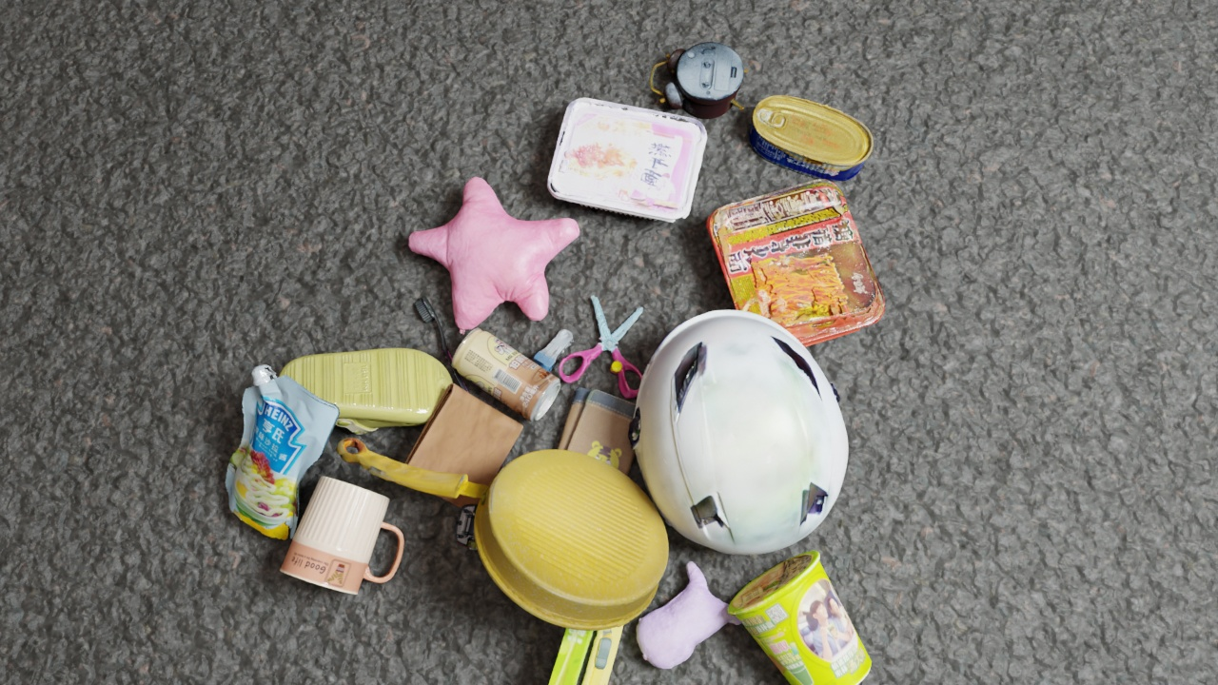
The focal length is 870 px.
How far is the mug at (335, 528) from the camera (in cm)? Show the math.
Endpoints: (299, 521), (401, 560)
Actual size ≈ 11.7 cm
Apparent size = √((401 - 299)² + (560 - 521)²) = 109 px
Depth = focal length × actual size / apparent size = 870 × 11.7 / 109 = 93.4 cm
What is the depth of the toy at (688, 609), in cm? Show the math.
Endpoints: (644, 659), (726, 603)
Actual size ≈ 10.5 cm
Apparent size = √((726 - 644)² + (659 - 603)²) = 99 px
Depth = focal length × actual size / apparent size = 870 × 10.5 / 99 = 92.3 cm
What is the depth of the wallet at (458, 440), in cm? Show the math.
Endpoints: (457, 385), (409, 465)
Actual size ≈ 10.2 cm
Apparent size = √((457 - 409)² + (465 - 385)²) = 93 px
Depth = focal length × actual size / apparent size = 870 × 10.2 / 93 = 95.4 cm
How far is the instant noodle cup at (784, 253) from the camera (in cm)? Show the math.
Endpoints: (770, 193), (823, 342)
Actual size ≈ 18.2 cm
Apparent size = √((823 - 770)² + (342 - 193)²) = 158 px
Depth = focal length × actual size / apparent size = 870 × 18.2 / 158 = 100.2 cm
